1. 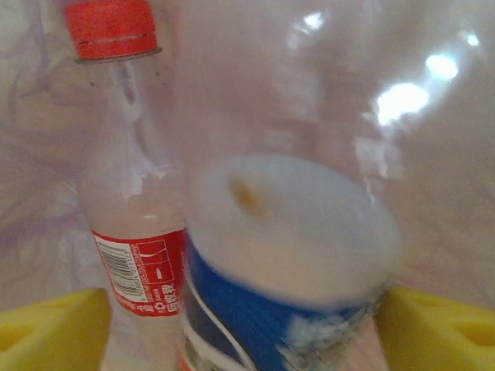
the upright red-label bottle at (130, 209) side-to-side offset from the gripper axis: left: 4.3 cm
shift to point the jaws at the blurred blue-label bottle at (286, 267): right: 1.1 cm and up: 1.8 cm
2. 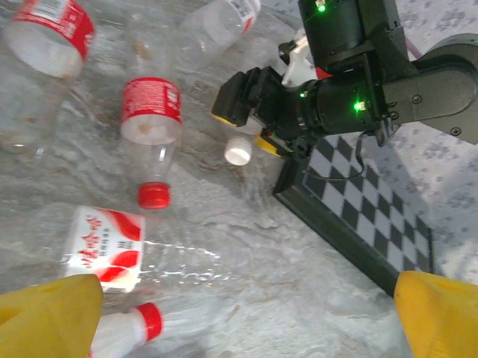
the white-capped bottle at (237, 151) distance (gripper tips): 26.5 cm
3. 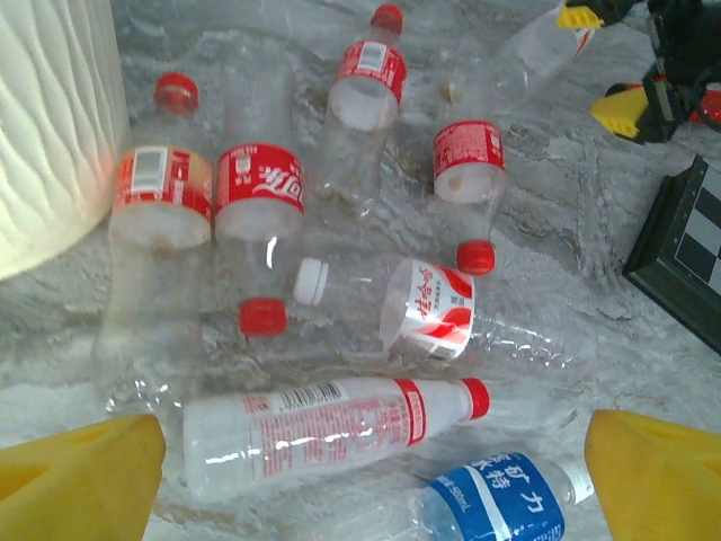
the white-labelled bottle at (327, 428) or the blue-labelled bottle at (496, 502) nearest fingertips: the white-labelled bottle
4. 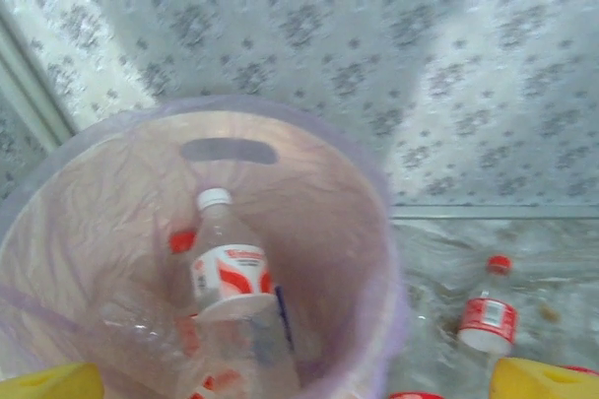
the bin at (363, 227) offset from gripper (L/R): right: 5.4 cm
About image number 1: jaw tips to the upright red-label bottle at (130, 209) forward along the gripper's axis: 4.0 cm
